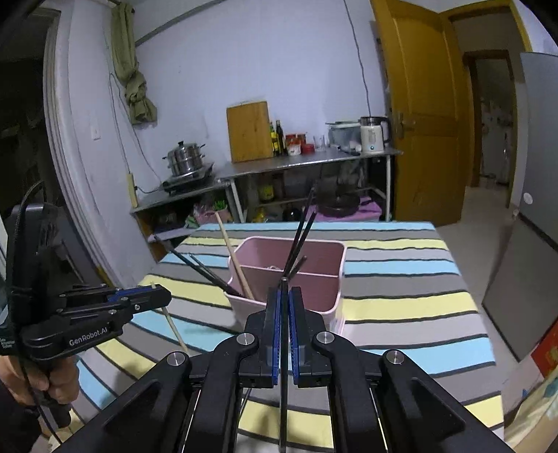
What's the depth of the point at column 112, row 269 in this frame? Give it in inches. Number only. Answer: 43.4
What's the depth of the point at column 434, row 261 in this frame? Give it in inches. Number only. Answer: 15.0
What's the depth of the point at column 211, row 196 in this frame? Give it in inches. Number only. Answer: 54.2
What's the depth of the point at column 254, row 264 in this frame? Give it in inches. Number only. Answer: 12.9
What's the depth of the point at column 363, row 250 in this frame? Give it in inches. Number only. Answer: 18.6
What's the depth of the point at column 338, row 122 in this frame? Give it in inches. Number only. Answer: 56.0
